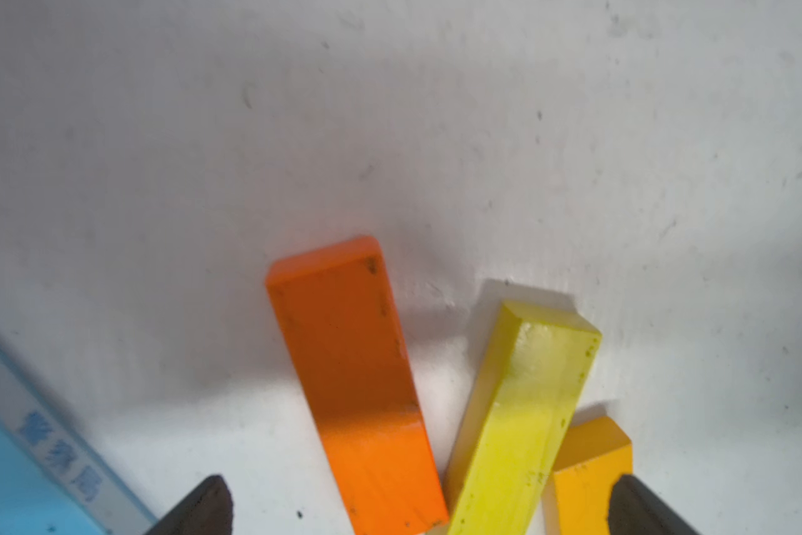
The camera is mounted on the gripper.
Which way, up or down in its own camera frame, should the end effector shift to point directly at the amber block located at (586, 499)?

Down.

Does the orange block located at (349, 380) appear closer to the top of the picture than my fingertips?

Yes.

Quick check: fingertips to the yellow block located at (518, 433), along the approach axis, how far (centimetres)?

Around 3.0cm.

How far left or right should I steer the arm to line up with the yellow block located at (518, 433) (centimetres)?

3.8cm to the right.

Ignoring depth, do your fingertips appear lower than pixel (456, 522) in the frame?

No.

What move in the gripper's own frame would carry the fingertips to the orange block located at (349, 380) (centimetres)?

1.2cm to the left, 0.9cm up, 2.1cm forward.

